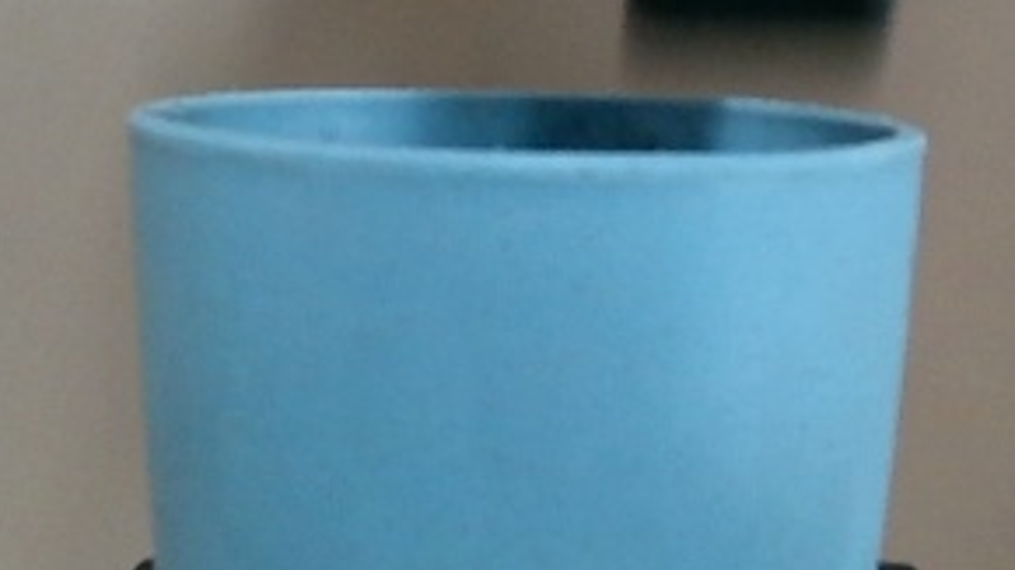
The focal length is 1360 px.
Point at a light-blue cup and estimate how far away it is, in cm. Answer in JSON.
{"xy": [523, 375], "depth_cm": 10.1}
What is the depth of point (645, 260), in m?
0.100
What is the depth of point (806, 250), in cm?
10.7
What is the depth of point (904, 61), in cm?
54.0
